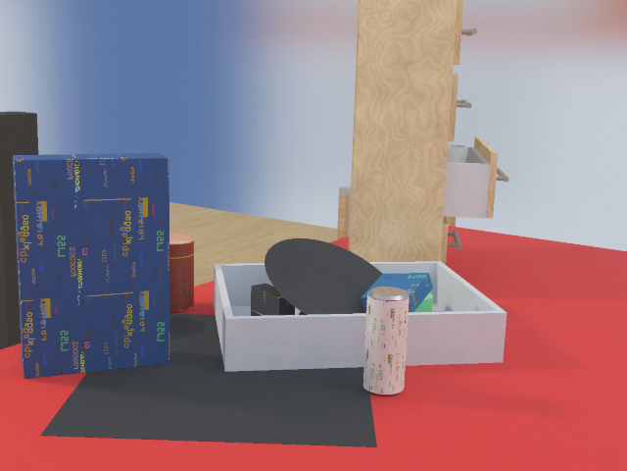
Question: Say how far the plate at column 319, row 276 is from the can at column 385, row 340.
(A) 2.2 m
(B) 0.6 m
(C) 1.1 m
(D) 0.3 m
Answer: D

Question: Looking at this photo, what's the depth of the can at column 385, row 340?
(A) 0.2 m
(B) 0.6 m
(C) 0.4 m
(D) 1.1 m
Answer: D

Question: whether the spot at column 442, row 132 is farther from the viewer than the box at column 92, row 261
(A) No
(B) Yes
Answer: B

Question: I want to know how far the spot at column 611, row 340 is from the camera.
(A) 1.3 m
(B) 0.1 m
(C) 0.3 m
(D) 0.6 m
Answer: A

